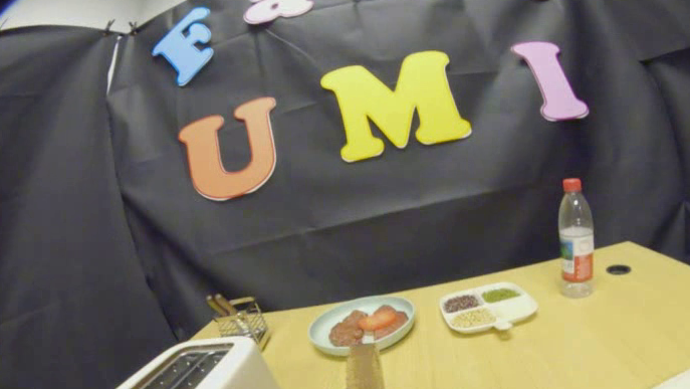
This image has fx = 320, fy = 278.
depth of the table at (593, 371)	0.239 meters
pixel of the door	Not visible
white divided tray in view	Yes
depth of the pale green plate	0.599 meters
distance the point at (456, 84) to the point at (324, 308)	0.766 meters
